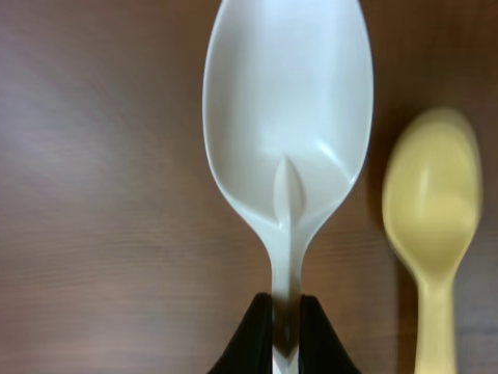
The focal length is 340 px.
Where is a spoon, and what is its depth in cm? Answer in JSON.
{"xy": [432, 188], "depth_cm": 10.7}
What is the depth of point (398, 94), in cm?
11.7
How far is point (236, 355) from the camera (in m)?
0.060
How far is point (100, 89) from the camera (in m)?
0.122
